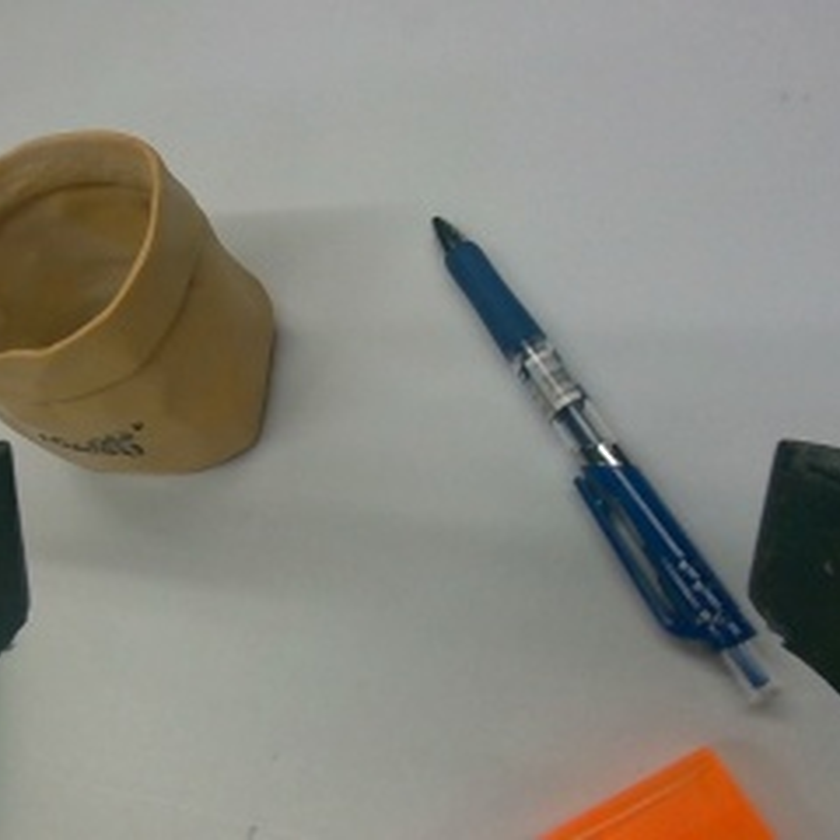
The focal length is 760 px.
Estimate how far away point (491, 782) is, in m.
0.17
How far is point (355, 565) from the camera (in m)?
0.20
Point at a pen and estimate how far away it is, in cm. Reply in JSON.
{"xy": [694, 607], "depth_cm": 16.0}
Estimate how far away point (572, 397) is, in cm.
18.8
